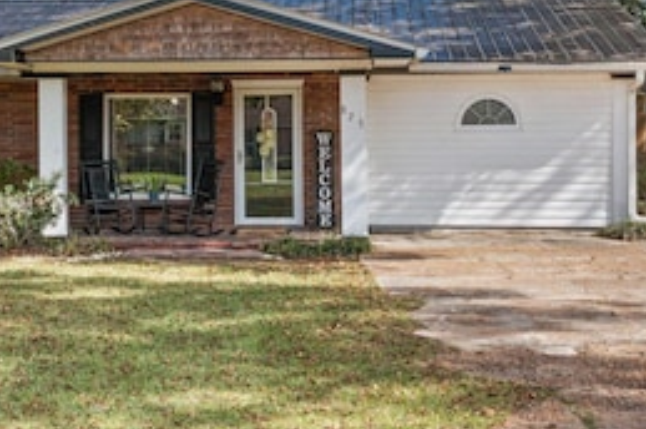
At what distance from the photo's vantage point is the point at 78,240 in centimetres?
1357

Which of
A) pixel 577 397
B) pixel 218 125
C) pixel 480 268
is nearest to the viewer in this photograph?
pixel 577 397

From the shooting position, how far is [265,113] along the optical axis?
1529 centimetres

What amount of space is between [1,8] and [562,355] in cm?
1362

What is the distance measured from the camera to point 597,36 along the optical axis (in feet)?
53.5

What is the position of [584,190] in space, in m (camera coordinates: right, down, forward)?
(3.68, -0.37, 15.98)

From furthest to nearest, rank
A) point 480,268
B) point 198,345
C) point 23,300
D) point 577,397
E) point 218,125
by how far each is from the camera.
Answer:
point 218,125, point 480,268, point 23,300, point 198,345, point 577,397

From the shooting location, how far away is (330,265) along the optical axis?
1240cm

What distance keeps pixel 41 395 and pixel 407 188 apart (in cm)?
1037

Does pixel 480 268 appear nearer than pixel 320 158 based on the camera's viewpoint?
Yes

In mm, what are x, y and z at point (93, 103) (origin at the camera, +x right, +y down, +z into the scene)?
(-3281, -1584, 14860)

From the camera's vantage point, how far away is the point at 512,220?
52.5 ft

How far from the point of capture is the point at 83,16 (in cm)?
1317

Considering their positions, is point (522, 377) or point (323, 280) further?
point (323, 280)

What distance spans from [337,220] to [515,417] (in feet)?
29.7

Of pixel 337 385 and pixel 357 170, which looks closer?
pixel 337 385

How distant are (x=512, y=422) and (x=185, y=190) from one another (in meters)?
9.73

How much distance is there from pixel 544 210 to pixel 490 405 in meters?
9.96

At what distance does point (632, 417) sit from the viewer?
621 centimetres

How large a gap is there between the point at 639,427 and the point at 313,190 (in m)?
9.64

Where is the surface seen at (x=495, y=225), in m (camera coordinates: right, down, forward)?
(2.43, 0.13, 16.00)

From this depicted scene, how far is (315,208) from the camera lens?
15318 millimetres

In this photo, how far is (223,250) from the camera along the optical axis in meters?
13.4
